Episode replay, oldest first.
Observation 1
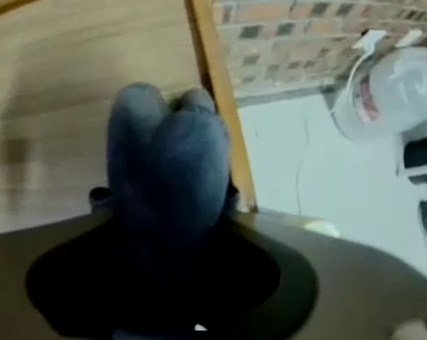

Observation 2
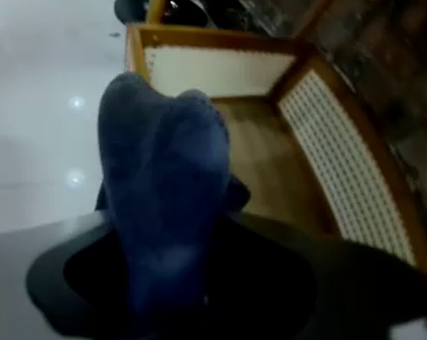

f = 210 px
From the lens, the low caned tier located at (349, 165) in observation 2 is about 0.30m away.
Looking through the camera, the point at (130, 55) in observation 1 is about 0.13m away.
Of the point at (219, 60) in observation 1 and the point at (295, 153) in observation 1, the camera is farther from the point at (295, 153) in observation 1.
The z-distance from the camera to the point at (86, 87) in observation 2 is 0.32m.
